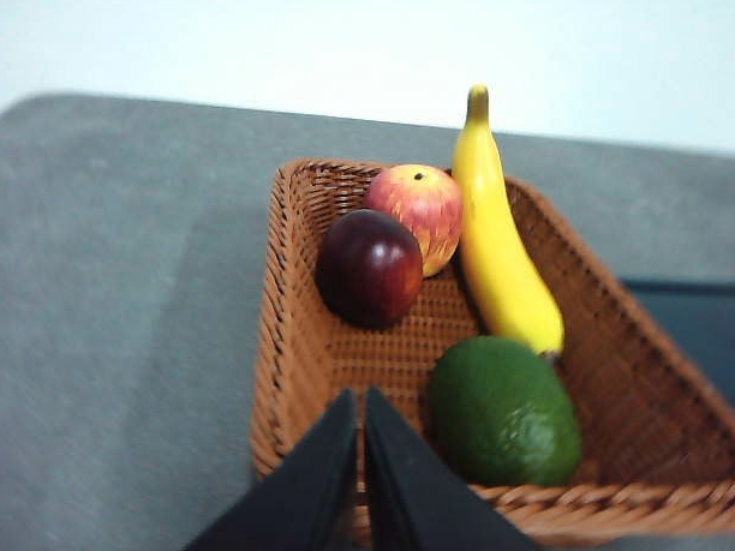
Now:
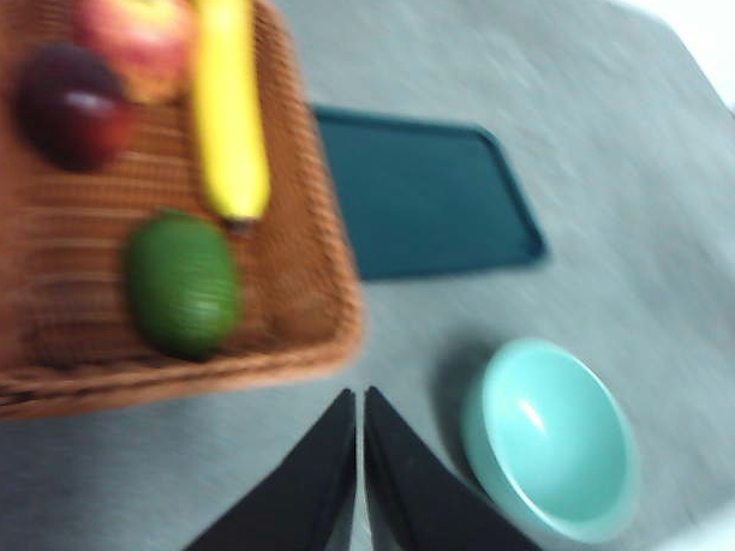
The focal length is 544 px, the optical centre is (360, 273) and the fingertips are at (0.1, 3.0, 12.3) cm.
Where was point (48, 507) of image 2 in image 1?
out of view
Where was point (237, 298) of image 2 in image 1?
[573, 424]
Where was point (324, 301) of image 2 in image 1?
[698, 436]
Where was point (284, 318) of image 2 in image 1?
[631, 466]
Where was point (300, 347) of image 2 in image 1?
[687, 485]
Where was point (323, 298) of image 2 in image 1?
[694, 432]
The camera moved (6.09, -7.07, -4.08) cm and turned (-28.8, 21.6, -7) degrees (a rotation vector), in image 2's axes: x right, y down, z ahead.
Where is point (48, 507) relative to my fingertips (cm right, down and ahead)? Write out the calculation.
Same point in image 1: out of view, so can't triangulate
Estimated depth ≈ 25.1 cm
Right of the camera = (x - centre x) · depth / focal length = (48 - 360) · 25.1 / 544 = -14.4 cm
Down from the camera = (y - centre y) · depth / focal length = (507 - 273) · 25.1 / 544 = 10.8 cm
Offset = (right, down, depth) - fingertips = (-14.4, 10.8, 25.1) - (0.1, 3.0, 12.3) = (-14.5, 7.8, 12.8) cm
Would closing now pinch that exact spot? no
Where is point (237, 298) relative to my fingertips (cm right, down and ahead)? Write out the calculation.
Same point in image 1: (573, 424)
Lens distortion: small
Corrected for the turn = (573, 424) rotated by (28.8, -21.6, 7) degrees = (351, 152)
Parallax in y = 152 - 298 = -146 px
Pixels from centre = 152 - 273 = -121 px
Depth = (focal length · move down - pixels from centre · move ahead) / parallax = (544 · (-7.07) - (-121) · (-4.08)) / (-146) = (-3846.08 - 493.68) / (-146) = -4339.76 / (-146) = 29.7 cm
Right of the camera = (x - centre x) · depth / focal length = (237 - 360) · 29.7 / 544 = -6.7 cm
Down from the camera = (y - centre y) · depth / focal length = (298 - 273) · 29.7 / 544 = 1.4 cm
Offset = (right, down, depth) - fingertips = (-6.7, 1.4, 29.7) - (0.1, 3.0, 12.3) = (-6.8, -1.6, 17.4) cm
Would closing now pinch that exact spot? no
